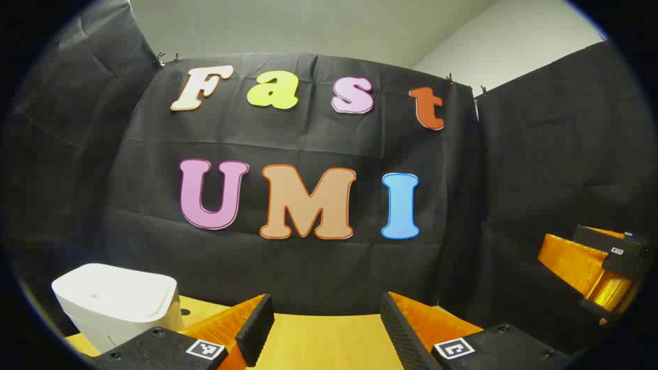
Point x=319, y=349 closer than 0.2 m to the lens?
no
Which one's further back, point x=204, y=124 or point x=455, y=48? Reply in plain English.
Between point x=204, y=124 and point x=455, y=48, the object deeper in the scene is point x=455, y=48.
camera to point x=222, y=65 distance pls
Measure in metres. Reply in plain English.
As far as I can tell, point x=222, y=65 is 0.869 m from the camera.
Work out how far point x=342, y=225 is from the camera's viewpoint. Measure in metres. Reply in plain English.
The camera's distance to point x=342, y=225 comes out to 0.801 m.
